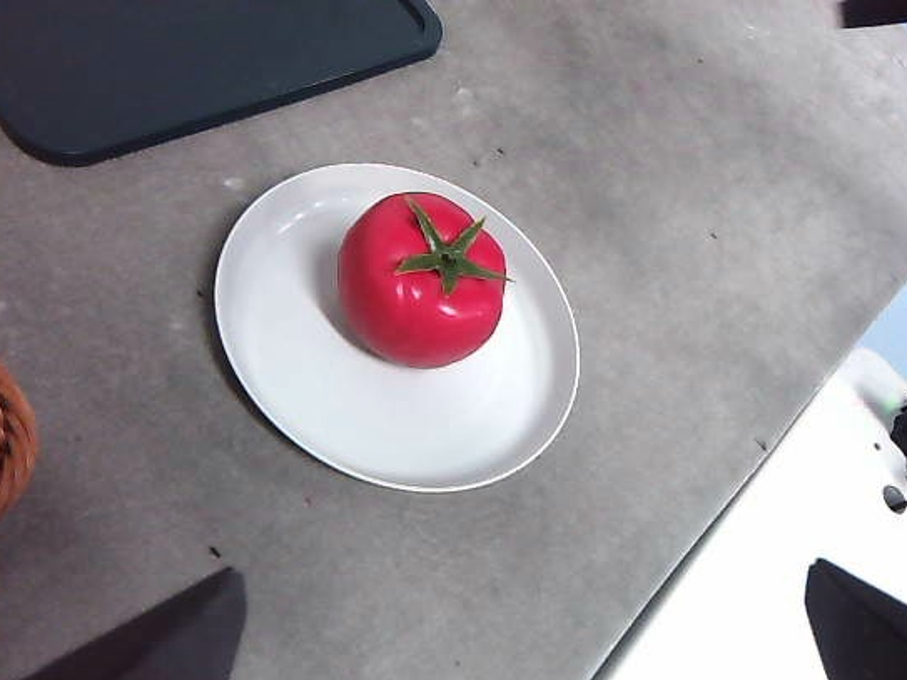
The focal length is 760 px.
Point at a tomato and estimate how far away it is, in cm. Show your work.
Location: (421, 268)
Edges: (422, 194), (422, 366)
Size in pixels = 366 - 194 = 172 px
Real size ≈ 8.1 cm
Distance = focal length × real size / size in pixels = 760 × 8.1 / 172 = 35.8 cm
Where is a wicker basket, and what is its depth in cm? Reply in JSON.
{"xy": [9, 425], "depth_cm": 24.2}
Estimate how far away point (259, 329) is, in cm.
35.7
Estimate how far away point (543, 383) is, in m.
0.415
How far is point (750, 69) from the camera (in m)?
0.669
